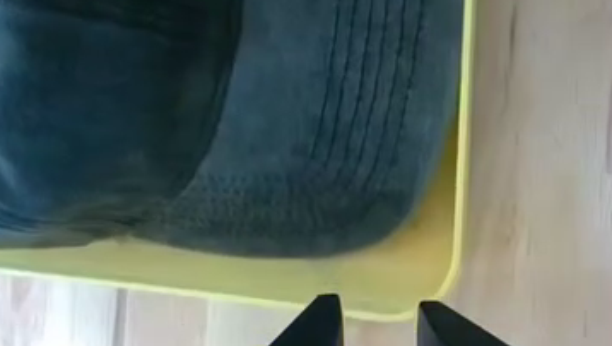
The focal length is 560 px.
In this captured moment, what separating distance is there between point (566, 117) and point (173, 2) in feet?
0.441

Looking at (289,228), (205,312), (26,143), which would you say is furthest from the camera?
(205,312)

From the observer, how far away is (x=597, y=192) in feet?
0.587

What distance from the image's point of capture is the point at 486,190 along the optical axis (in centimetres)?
19.4

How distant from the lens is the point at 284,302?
208 millimetres

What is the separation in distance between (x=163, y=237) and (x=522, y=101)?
144mm

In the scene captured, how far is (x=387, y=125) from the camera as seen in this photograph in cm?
18.9

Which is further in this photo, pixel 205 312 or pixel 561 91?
pixel 205 312

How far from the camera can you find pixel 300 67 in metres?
0.191

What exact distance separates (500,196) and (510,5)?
0.067 meters

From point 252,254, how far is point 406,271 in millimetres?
60

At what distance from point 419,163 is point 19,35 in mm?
128

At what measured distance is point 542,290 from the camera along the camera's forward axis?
0.182 m

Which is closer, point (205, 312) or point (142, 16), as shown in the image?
point (142, 16)

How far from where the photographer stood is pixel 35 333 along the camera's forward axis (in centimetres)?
27.1

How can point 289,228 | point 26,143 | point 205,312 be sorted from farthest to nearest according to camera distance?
point 205,312, point 289,228, point 26,143

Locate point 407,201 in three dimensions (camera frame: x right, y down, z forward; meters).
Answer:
(0.036, 0.010, 0.191)

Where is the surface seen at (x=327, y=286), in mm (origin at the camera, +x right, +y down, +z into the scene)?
(8, 44, 209)

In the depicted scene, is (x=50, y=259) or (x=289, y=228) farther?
(x=50, y=259)

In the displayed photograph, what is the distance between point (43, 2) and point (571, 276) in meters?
0.184

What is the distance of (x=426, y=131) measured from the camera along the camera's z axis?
0.186 metres

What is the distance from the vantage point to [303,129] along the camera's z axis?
0.636 feet

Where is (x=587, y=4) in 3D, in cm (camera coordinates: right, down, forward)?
(9.5, -5.7, 18.7)
